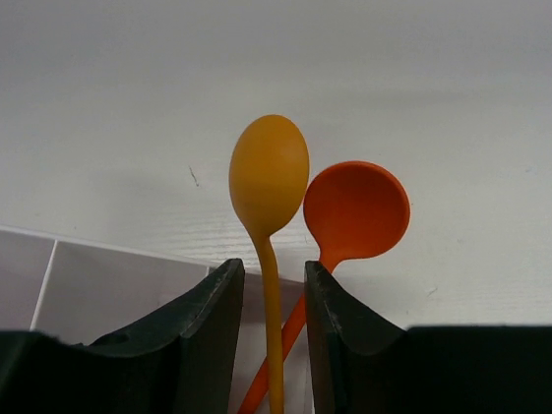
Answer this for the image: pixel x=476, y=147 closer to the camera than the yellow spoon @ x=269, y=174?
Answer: No
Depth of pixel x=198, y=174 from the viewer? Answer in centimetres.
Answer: 27.1cm
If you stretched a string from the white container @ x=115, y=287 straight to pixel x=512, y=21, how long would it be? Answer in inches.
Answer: 13.7in
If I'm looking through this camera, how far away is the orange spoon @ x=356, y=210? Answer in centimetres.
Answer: 14.7cm
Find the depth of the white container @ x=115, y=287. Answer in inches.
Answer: 6.5in
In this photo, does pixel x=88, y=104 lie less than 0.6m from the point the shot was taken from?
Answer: Yes
